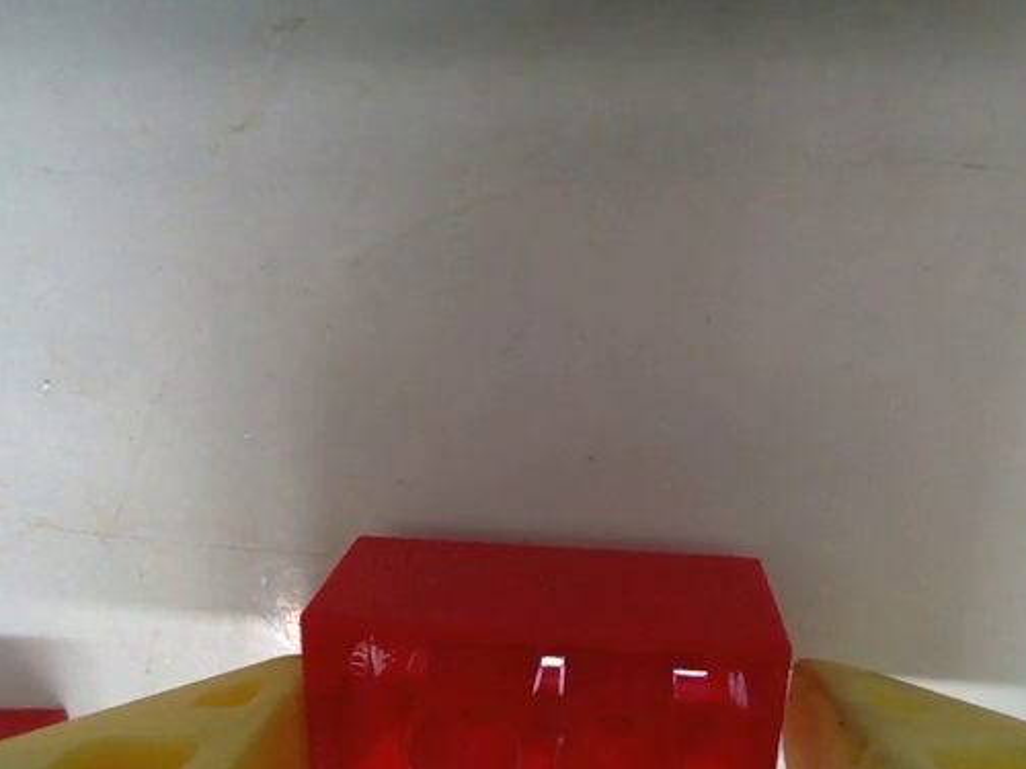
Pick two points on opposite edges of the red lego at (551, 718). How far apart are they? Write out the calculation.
Real size ~ 4.8 cm
Opposite edges: (308, 706), (779, 731)
Apparent size = sqrt((779 - 308)**2 + (731 - 706)**2) = 472 px
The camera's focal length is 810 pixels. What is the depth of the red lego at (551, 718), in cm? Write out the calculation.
Depth = focal length * real size / apparent size = 810 * 4.8 / 472 = 8.2 cm
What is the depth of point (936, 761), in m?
0.069
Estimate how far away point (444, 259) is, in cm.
9.1
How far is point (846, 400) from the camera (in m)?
0.092
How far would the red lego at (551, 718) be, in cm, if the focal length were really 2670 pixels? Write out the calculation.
Depth = focal length * real size / apparent size = 2670 * 4.8 / 472 = 27.2 cm
